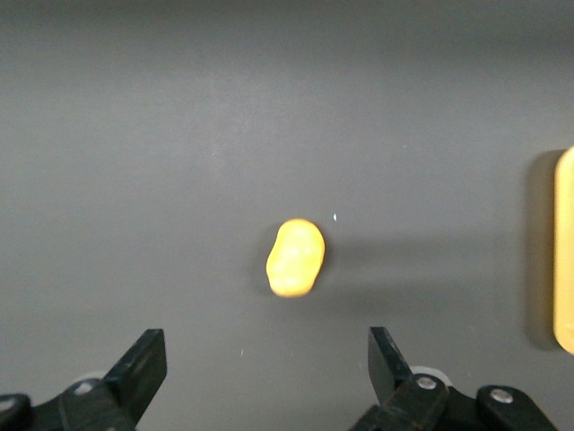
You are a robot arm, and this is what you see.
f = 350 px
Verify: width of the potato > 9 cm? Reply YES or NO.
NO
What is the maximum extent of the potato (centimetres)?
9.5 cm
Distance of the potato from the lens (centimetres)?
39.8 cm
